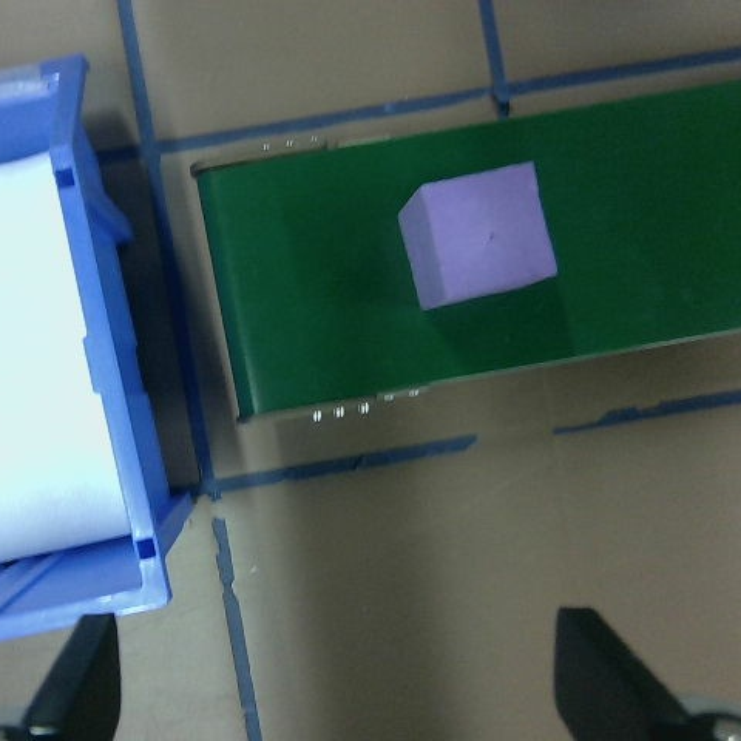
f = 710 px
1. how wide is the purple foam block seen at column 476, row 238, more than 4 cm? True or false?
True.
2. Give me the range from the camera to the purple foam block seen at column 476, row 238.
36.3 cm.
